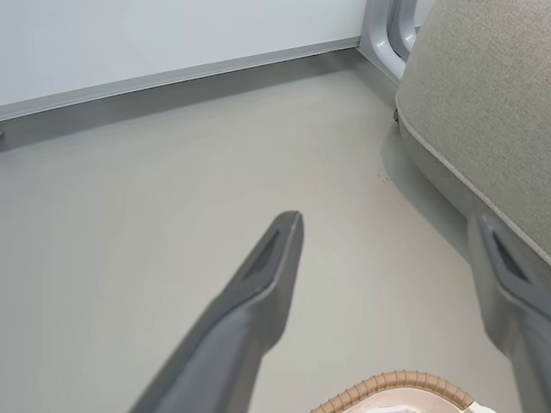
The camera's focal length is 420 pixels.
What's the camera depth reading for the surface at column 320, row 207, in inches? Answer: From where the picture was taken, the surface at column 320, row 207 is about 24 inches away.
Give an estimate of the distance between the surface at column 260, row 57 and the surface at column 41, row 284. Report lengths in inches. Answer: The distance from the surface at column 260, row 57 to the surface at column 41, row 284 is 18 inches.
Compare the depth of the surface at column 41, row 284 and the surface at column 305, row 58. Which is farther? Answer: Between the surface at column 41, row 284 and the surface at column 305, row 58, the more distant from the lens is the surface at column 305, row 58.
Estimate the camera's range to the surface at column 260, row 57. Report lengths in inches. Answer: Looking through the camera, the surface at column 260, row 57 is about 29 inches away.
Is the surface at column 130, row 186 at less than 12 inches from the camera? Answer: No.
